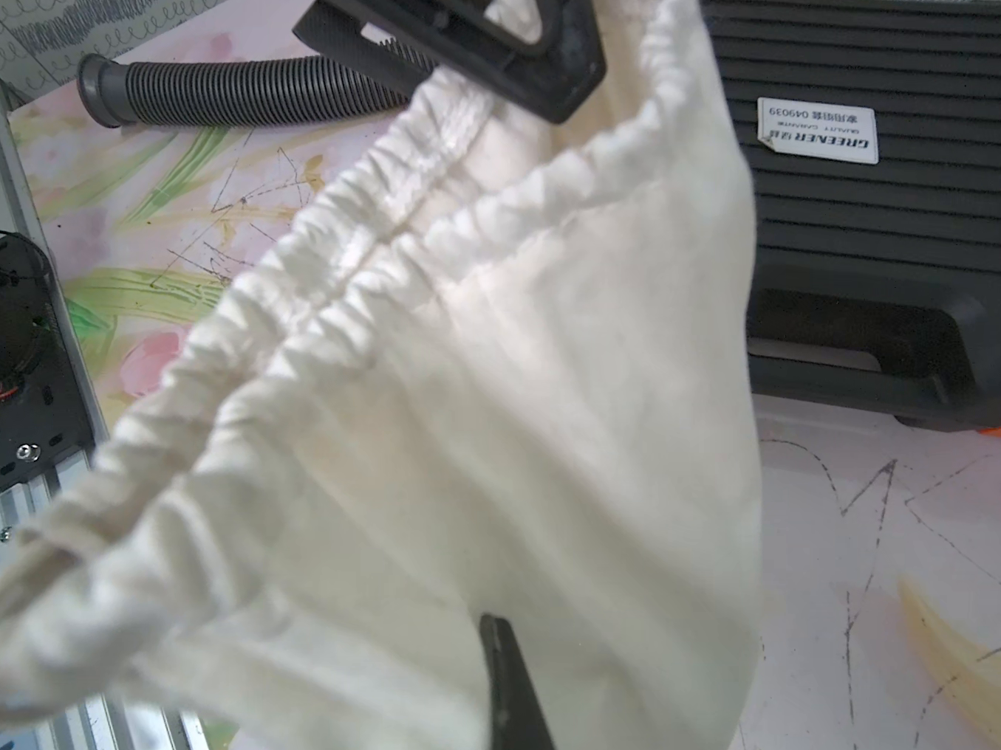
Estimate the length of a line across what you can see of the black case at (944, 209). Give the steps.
Real size ≈ 27.3 cm
Edge pixels: (937, 428), (952, 3)
Size in the image = √((952 - 937)² + (428 - 3)²) = 425 px
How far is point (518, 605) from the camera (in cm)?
10.8
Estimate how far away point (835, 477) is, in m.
0.315
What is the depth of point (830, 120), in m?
0.311
